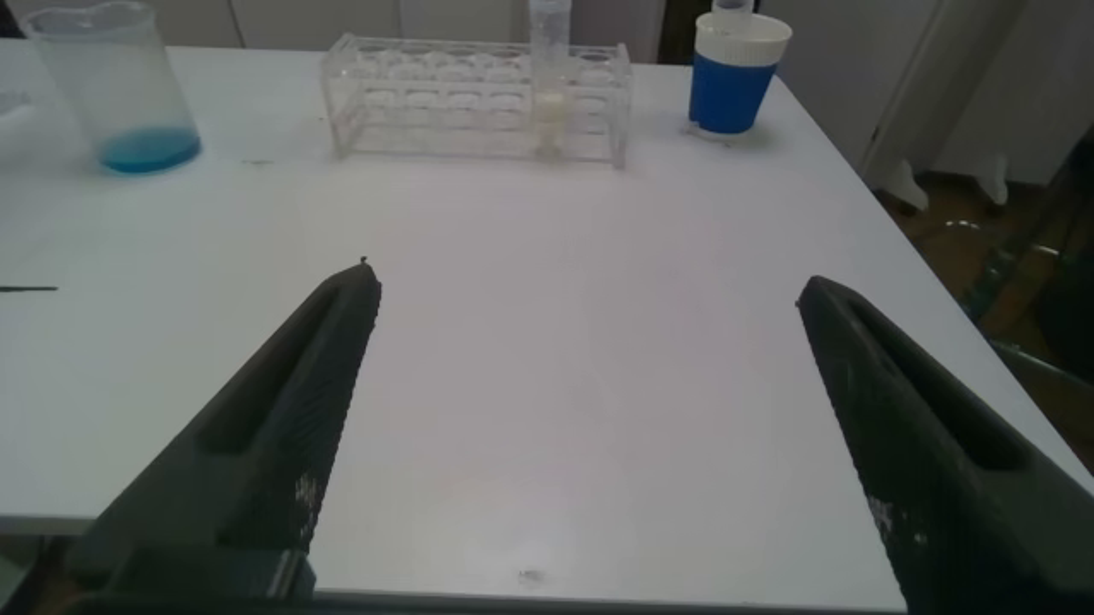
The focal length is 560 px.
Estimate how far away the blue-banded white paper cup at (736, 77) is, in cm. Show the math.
True size ~ 6.3 cm
Opposite edges: (693, 73), (769, 80)
Size in the image = sqrt((769 - 693)**2 + (80 - 73)**2) = 76 px
Depth = focal length * true size / size in the image = 560 * 6.3 / 76 = 46.4 cm
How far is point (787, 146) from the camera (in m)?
0.493
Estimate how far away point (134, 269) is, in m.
0.348
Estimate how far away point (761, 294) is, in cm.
34.4
